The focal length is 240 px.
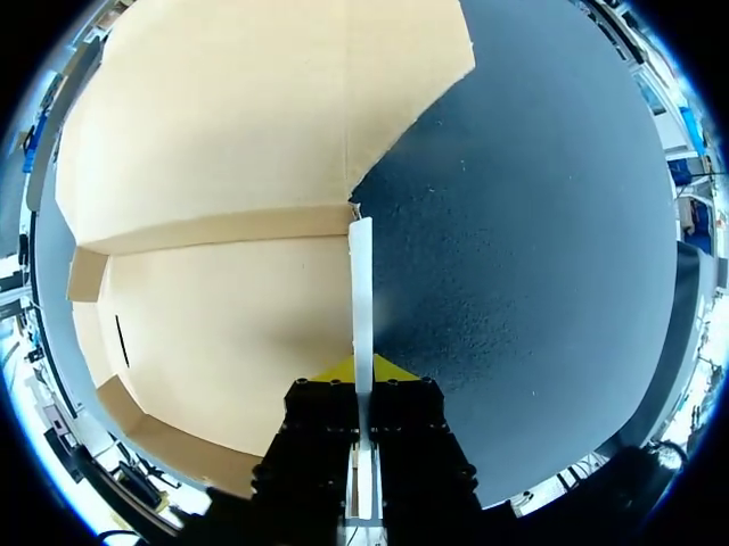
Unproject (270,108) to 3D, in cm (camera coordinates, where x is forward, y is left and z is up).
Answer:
(9.4, 4.9, 8.4)

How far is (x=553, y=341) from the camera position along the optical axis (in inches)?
4.19

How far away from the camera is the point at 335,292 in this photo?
4.10 inches

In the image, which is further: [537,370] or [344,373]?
[537,370]

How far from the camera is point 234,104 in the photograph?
94 millimetres

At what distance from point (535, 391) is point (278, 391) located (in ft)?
0.509

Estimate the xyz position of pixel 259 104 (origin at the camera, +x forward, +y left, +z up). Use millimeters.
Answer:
(94, 57, 89)

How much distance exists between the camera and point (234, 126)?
0.095 metres

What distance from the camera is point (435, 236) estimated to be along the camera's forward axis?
100 mm

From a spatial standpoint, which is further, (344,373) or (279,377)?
(279,377)

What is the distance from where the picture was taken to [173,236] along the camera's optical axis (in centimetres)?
10.2

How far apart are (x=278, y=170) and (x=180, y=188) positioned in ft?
0.212

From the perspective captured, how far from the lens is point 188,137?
96 mm

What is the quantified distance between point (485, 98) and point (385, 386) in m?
0.146

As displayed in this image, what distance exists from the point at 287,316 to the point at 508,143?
14.0 cm

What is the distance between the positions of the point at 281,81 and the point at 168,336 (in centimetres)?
16.5

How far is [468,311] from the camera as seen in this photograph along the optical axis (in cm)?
10.4

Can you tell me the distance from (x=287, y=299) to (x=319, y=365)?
35 millimetres

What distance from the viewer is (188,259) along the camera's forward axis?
0.340 ft

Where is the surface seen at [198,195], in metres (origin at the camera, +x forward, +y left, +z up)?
(0.100, 0.089, 0.042)
